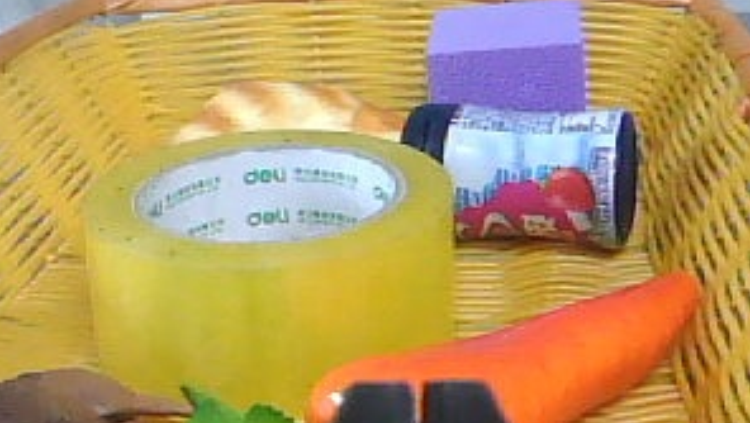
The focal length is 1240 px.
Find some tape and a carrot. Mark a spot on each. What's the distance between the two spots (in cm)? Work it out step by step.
Tape: at (262, 259), depth ≈ 32.5 cm
Carrot: at (578, 355), depth ≈ 31.5 cm
Difference across the image ≈ 8.5 cm
Depth difference = 32.5 - 31.5 = 1.0 cm
Total distance = √(difference across the image² + depth difference²) = √(8.5² + 1.0²) = 8.6 cm
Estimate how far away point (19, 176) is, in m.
0.441
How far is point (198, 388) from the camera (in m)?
0.331
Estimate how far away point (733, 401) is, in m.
0.310
